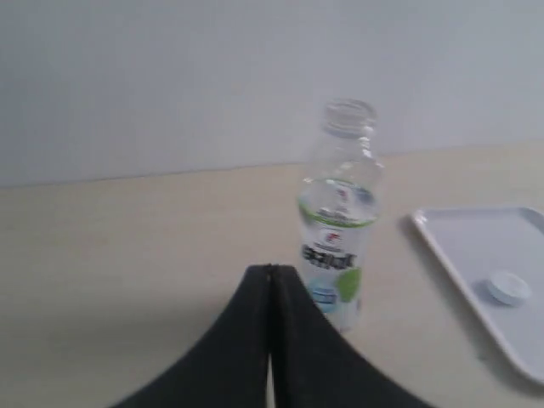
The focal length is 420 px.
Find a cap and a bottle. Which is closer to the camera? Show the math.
Cap: at (507, 289), depth ≈ 45.7 cm
Bottle: at (338, 220), depth ≈ 33.1 cm
Compare the depths: 33.1 < 45.7
Closer: bottle
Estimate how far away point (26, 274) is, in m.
0.455
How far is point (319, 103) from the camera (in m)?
0.631
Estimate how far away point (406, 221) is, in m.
0.575
